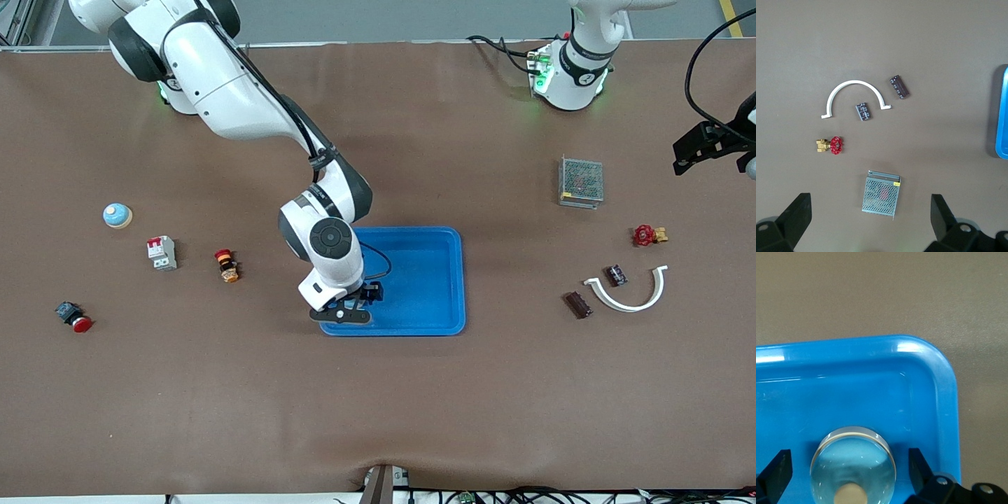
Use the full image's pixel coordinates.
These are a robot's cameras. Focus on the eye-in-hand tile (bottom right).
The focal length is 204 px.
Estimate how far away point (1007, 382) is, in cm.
15.8
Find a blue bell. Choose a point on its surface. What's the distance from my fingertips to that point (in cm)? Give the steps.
Where the fingertips would meet: pixel (850, 452), depth: about 16.4 cm
Blue bell: pixel (852, 465), depth: about 12.9 cm
Ahead = object depth - fingertip depth = 12.9 - 16.4 = -3.5 cm
Right of the fingertips: about 0.4 cm
Down from the fingertips: about -0.5 cm
Straight-line distance = sqrt(ahead^2 + right^2 + down^2) = sqrt((-3.5)^2 + 0.4^2 + (-0.5)^2) = 3.6 cm
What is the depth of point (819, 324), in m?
0.16
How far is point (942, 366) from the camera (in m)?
0.13
